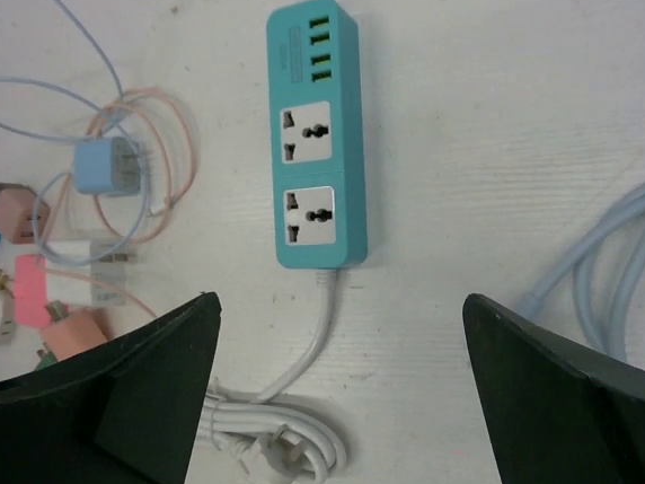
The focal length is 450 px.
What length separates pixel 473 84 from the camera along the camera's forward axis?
0.248 meters

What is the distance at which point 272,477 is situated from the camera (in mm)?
268

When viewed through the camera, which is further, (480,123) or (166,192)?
(166,192)

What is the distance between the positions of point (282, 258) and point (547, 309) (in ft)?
0.504

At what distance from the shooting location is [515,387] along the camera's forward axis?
0.102m

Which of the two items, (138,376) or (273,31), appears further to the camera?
(273,31)

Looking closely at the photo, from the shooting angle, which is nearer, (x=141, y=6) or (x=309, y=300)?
(x=309, y=300)

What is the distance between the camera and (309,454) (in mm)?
276

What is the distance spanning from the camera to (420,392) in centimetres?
26.5

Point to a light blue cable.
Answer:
(638, 265)

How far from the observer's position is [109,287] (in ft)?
1.185

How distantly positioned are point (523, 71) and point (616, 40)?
4.5 cm

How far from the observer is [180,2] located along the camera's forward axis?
0.342m

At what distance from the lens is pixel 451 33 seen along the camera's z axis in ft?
0.829

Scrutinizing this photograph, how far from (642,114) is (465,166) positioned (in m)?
0.089

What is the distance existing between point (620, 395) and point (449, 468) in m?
0.227

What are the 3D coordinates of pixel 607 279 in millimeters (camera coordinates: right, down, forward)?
(147, 19, 220)

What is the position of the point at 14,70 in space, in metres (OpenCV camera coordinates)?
(-0.292, -0.162, 0.434)

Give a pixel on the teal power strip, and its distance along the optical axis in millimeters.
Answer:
(316, 190), 261 millimeters
